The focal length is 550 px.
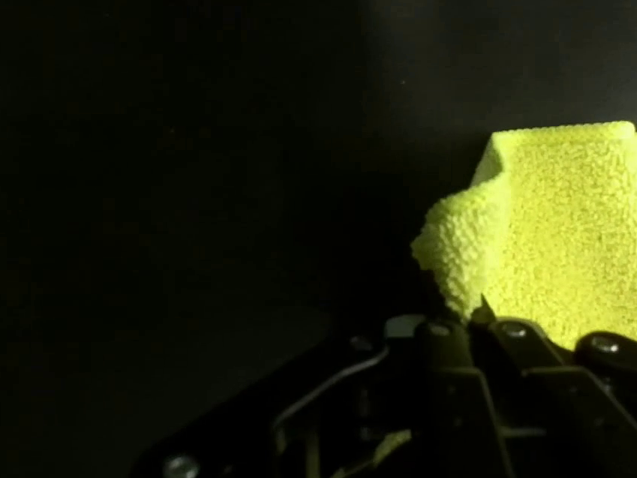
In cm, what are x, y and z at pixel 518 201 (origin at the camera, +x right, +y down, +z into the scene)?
(6.8, -1.3, 18.4)

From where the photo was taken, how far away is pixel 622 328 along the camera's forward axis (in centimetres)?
17.9

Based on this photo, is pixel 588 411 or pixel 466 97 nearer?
pixel 588 411

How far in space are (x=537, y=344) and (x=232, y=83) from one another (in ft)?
0.457

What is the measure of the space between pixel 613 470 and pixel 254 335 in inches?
5.86

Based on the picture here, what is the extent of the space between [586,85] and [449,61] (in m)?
0.051

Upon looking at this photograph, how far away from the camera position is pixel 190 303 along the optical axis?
0.209m

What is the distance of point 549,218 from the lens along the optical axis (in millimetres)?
182

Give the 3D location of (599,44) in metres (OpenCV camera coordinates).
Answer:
(0.103, -0.071, 0.195)

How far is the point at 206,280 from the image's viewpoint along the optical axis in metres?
0.208

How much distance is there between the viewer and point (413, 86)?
0.199 meters

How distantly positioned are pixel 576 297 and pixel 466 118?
7.4cm

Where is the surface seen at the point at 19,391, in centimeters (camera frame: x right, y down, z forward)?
(-11.2, 5.7, 21.4)

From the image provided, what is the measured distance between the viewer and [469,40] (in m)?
0.197

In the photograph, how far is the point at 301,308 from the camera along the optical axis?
0.207 metres

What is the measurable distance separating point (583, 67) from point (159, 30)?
0.508 ft

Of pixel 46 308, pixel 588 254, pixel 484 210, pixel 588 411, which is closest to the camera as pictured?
pixel 588 411

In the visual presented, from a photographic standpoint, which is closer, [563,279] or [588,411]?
[588,411]

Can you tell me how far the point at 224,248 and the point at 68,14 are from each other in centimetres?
10.1

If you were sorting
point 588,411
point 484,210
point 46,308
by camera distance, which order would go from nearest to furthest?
point 588,411 → point 484,210 → point 46,308

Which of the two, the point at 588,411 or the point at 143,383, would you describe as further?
the point at 143,383

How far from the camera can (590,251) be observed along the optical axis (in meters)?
0.180

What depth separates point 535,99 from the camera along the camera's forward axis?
0.649ft
